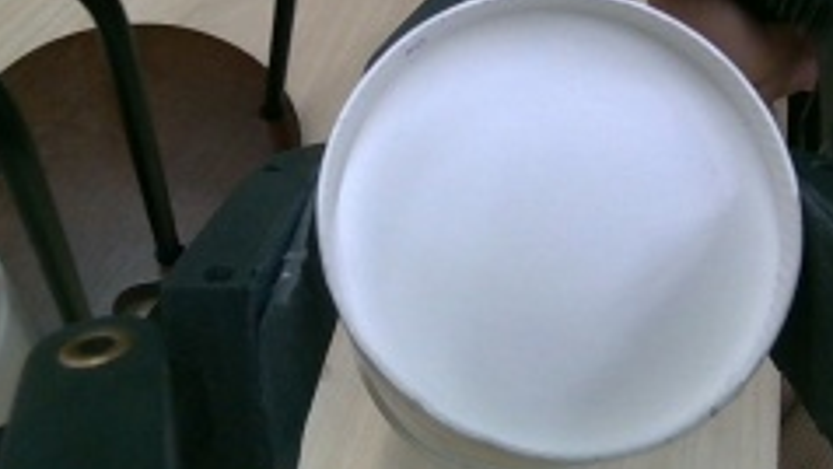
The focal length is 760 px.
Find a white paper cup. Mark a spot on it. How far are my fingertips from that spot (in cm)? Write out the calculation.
Where the fingertips would meet: at (534, 201), depth ≈ 11.4 cm
White paper cup: at (558, 194), depth ≈ 8.3 cm
Forward = object depth − fingertip depth = 8.3 − 11.4 = -3.1 cm
Right of the fingertips ≈ 0.0 cm
Down from the fingertips ≈ -0.3 cm
Total distance = √(forward² + right² + down²) = √((-3.1)² + 0.0² + (-0.3)²) = 3.1 cm
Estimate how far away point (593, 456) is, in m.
0.075
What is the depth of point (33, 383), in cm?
6.2
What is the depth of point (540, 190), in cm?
8.3
